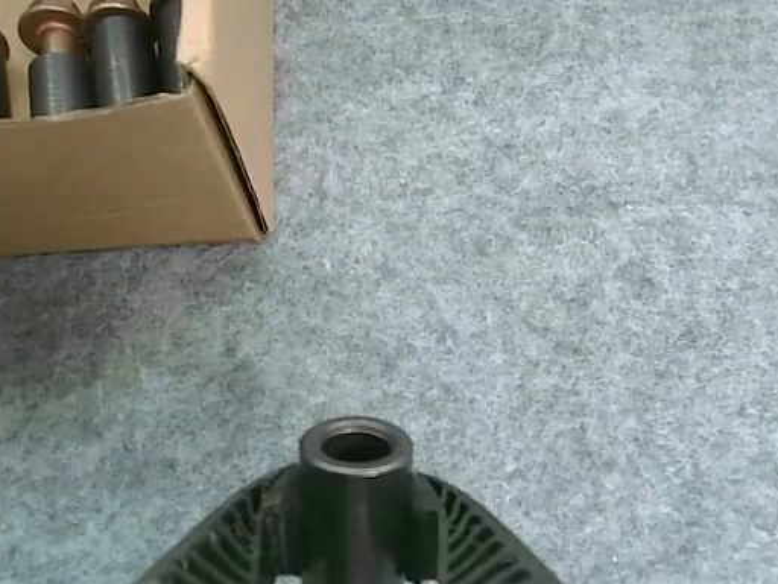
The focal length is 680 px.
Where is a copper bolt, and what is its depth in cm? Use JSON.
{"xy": [50, 23], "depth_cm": 18.8}
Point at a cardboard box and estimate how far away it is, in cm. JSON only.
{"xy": [166, 168], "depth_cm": 16.0}
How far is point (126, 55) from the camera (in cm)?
18.6
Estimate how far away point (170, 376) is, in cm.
18.7
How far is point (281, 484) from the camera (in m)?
0.12
